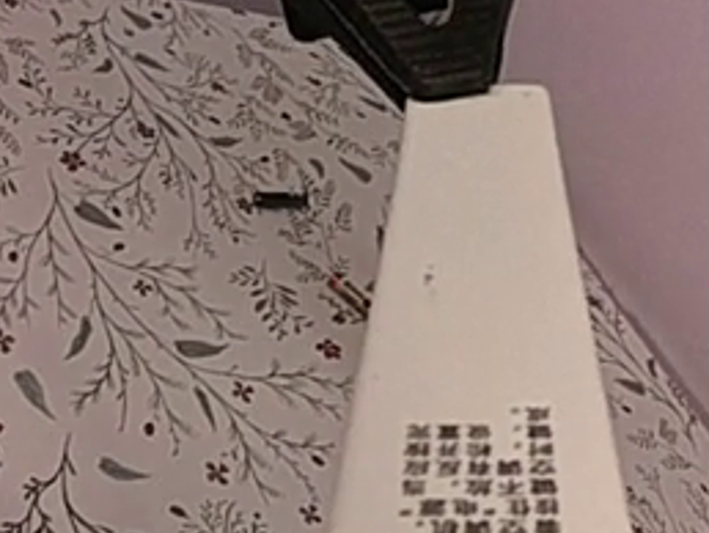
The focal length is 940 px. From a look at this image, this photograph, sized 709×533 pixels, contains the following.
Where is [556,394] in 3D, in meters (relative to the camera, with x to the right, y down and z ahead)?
(0.021, 0.014, 0.098)

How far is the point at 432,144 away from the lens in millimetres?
158

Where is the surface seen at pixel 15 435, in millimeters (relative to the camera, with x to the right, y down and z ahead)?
(-167, 85, 439)

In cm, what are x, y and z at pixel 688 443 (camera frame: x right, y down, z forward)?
(26.0, 14.5, 70.3)

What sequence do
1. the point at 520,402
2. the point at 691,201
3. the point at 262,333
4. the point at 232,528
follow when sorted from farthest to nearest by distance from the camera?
the point at 691,201 > the point at 262,333 > the point at 232,528 > the point at 520,402

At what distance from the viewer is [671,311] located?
0.795m

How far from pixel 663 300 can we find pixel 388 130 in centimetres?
28.9

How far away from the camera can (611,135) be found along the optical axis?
33.24 inches

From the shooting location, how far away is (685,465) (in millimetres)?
682

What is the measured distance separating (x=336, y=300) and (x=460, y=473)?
541 millimetres

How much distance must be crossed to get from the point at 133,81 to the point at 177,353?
0.257 meters

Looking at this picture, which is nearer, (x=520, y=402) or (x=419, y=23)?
(x=520, y=402)

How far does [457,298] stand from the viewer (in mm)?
116

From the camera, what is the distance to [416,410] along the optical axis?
97 millimetres

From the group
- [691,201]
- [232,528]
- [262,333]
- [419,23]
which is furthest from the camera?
[691,201]

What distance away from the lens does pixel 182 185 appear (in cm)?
63.8

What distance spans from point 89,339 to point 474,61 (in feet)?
1.236

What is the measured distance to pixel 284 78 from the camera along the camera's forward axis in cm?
80.6

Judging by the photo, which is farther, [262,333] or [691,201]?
[691,201]

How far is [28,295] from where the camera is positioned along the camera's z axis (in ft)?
1.649

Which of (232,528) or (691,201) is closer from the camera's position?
(232,528)

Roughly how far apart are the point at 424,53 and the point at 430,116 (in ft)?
0.060

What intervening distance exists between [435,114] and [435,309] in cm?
6.4
